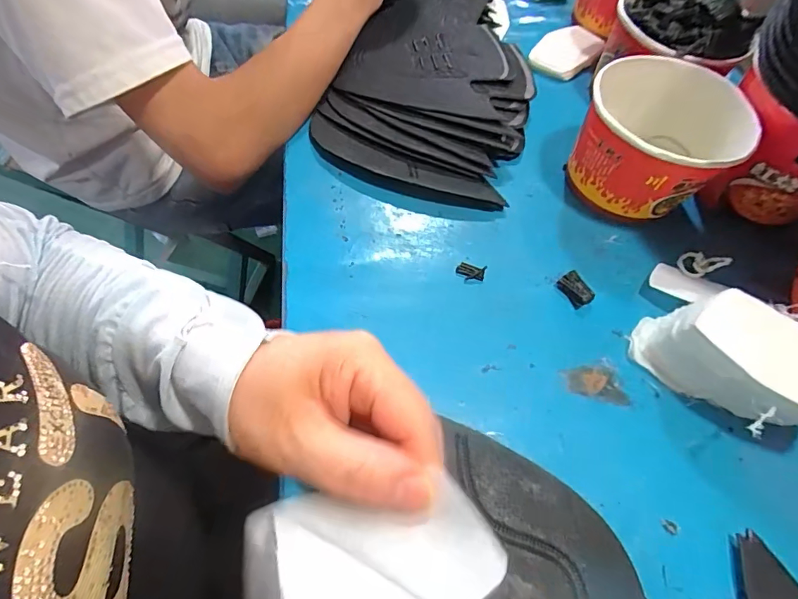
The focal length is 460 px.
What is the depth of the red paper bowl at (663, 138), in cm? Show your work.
Edge pixels: (574, 141), (760, 140)
Real size ~ 15.1 cm
Size in pixels = sqrt((760 - 574)**2 + (141 - 140)**2) = 186 px
Distance = focal length * real size / size in pixels = 460 * 15.1 / 186 = 37.3 cm
